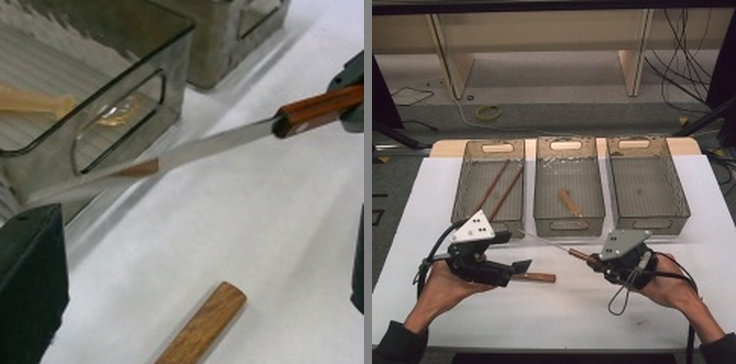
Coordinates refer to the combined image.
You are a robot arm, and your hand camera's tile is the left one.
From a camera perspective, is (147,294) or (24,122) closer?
(147,294)

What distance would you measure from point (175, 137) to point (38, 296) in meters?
0.24

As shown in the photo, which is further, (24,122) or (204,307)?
(24,122)

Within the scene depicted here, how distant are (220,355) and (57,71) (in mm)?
252

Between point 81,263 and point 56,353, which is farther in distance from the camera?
point 81,263

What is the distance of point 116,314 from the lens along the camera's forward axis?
8.66 inches

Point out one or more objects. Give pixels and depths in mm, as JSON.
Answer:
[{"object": "desk", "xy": [312, 259], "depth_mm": 253}, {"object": "wooden handle", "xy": [175, 361], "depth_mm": 197}]

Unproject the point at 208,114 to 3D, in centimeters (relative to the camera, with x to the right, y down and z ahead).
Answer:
(2.0, -5.2, 33.0)

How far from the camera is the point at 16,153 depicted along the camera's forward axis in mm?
186

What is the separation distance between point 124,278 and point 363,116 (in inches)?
5.80

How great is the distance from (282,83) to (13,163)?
0.819ft

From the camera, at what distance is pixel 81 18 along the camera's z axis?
32.7cm

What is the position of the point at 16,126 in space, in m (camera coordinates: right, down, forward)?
(-0.116, -0.039, 0.299)

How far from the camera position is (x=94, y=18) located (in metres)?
0.32

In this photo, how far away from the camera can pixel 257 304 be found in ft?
0.76

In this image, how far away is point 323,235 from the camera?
265 millimetres

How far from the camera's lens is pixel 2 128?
298 mm

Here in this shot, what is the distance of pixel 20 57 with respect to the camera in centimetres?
35.4
